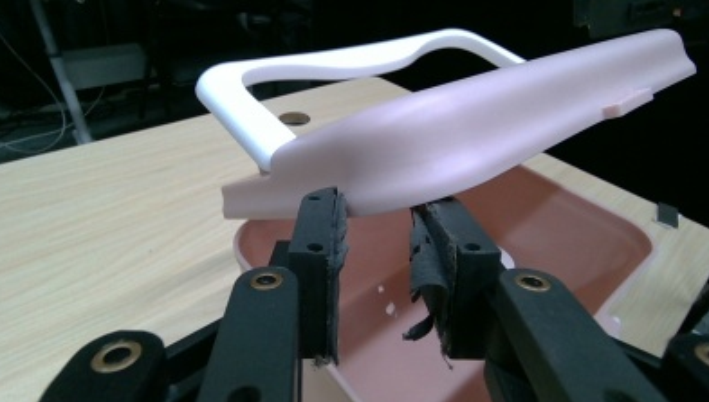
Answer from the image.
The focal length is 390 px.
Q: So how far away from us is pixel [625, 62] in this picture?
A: That's 6.2 in.
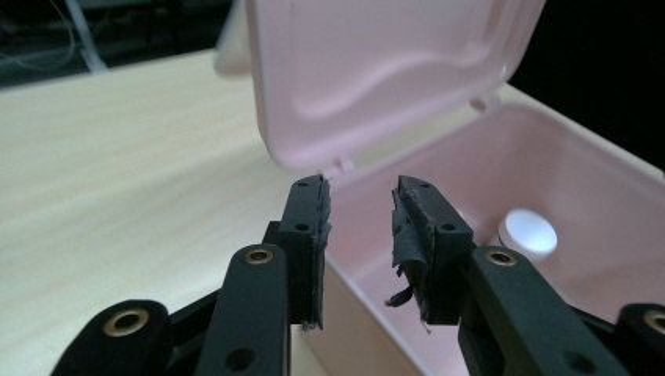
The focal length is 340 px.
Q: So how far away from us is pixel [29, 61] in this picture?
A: That's 56.6 in.
